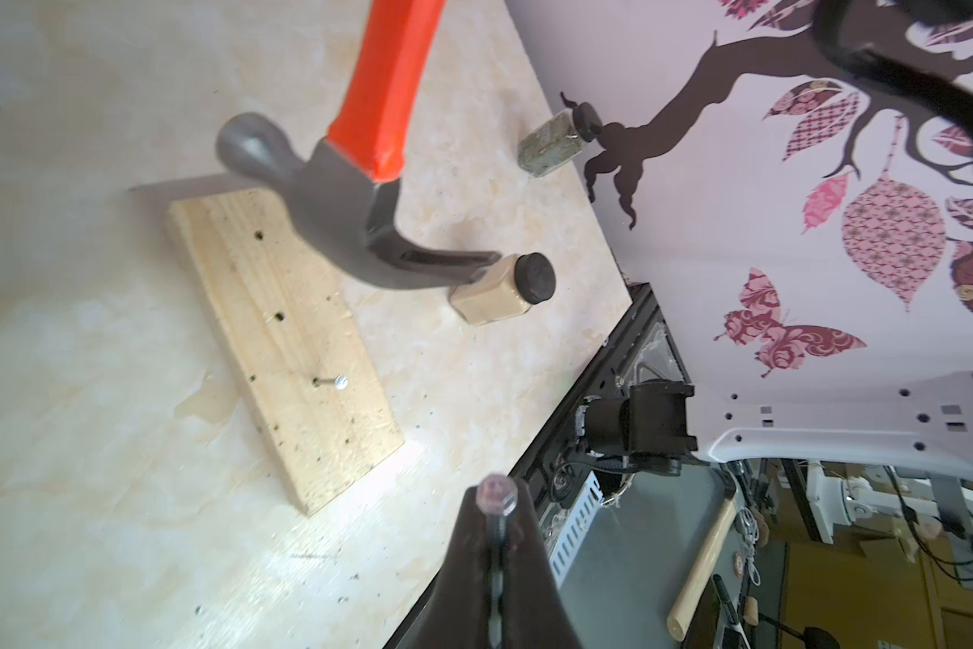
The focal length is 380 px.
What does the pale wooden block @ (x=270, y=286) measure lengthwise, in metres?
0.199 m.
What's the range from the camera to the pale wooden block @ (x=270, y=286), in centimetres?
25.3 cm.
